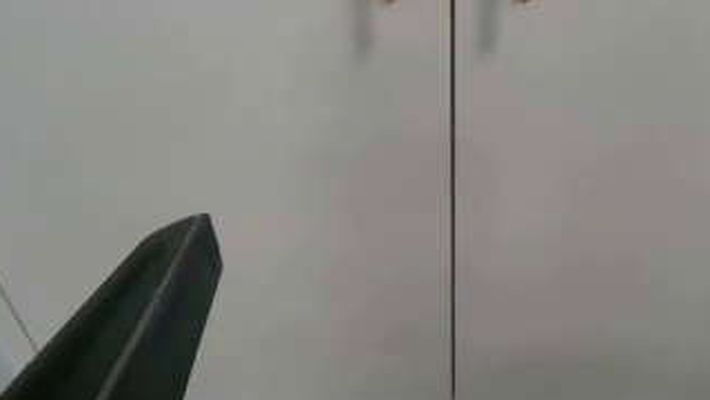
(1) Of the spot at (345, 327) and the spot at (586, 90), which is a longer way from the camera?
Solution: spot at (345, 327)
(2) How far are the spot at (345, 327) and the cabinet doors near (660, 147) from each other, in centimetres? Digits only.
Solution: 32.9
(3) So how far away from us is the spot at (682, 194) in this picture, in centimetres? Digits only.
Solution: 55.7
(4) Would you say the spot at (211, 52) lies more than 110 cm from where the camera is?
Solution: no
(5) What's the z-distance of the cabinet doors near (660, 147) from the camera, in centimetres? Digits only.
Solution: 53.3
